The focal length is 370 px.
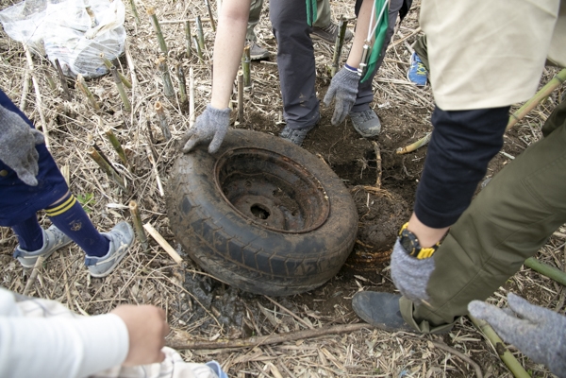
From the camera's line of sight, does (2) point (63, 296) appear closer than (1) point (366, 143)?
Yes

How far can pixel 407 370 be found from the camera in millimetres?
2039

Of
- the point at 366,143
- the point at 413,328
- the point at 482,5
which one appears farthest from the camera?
the point at 366,143

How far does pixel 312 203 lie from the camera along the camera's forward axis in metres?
2.54

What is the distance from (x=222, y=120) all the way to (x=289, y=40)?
92 cm

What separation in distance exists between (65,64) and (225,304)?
103 inches

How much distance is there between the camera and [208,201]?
79.1 inches

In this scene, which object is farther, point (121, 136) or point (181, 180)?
point (121, 136)

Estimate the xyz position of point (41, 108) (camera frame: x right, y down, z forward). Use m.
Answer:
(-1.91, -0.64, 2.91)

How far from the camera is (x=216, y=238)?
1.91m

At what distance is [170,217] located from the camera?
2.09m

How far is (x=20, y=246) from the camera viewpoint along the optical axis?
2127 mm

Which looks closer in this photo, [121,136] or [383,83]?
[121,136]

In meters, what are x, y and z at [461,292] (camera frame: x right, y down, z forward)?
(0.85, 0.49, 1.74)

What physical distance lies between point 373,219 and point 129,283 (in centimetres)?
159

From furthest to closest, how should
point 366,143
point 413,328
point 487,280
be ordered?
point 366,143 → point 413,328 → point 487,280

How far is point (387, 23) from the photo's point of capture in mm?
1908

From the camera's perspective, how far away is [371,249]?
2398 millimetres

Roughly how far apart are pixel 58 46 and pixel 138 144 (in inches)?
52.9

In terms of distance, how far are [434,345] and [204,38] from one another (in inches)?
133

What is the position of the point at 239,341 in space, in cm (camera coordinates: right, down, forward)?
(-24, 82, 198)

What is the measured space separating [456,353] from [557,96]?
117 inches

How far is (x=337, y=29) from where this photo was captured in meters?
3.93
